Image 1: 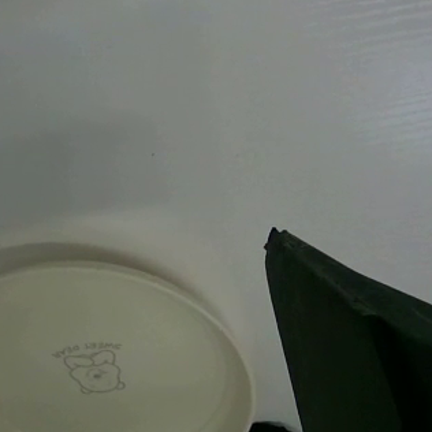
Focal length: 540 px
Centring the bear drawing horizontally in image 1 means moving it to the right.
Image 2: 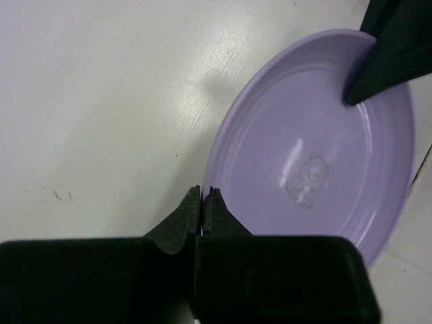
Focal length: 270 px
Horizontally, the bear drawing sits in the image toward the right.
